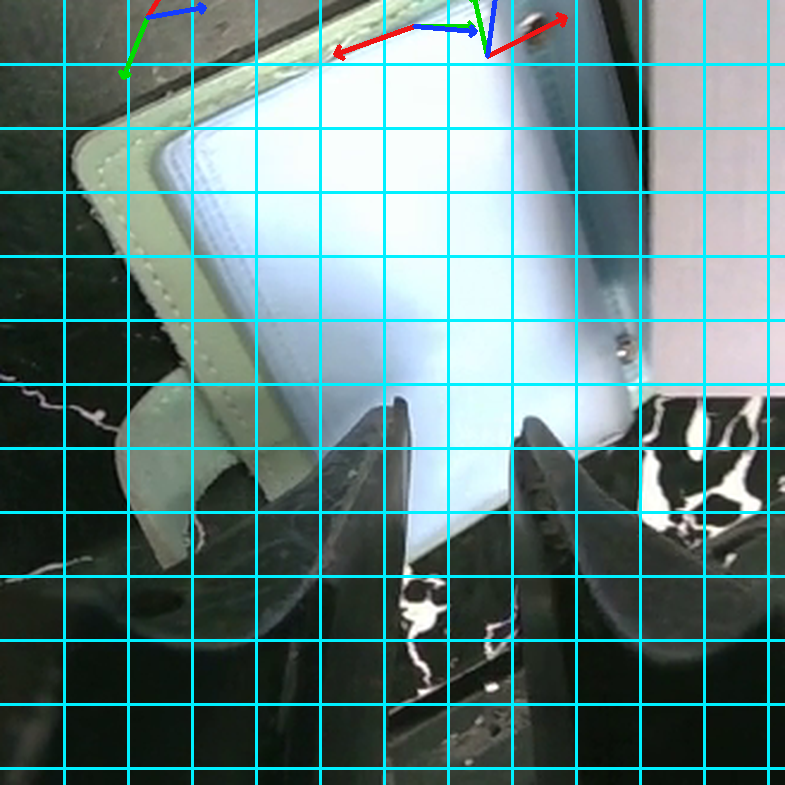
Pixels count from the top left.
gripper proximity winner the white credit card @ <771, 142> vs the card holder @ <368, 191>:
the card holder
